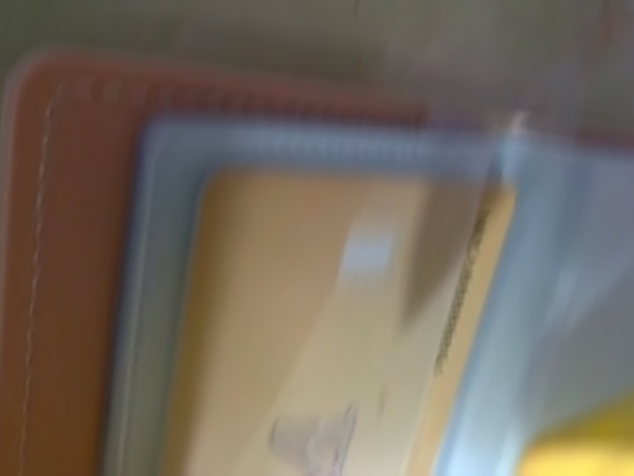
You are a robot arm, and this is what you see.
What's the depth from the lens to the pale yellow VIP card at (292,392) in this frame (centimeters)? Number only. 9.3
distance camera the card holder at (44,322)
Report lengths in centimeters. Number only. 7.1
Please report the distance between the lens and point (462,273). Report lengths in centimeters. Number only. 10.8
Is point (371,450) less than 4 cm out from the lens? no
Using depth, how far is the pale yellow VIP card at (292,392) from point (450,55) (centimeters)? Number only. 5.9
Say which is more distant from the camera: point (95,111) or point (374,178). point (374,178)
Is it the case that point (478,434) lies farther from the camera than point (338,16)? yes
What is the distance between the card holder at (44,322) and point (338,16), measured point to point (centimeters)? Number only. 5.6
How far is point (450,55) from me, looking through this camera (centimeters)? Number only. 11.4
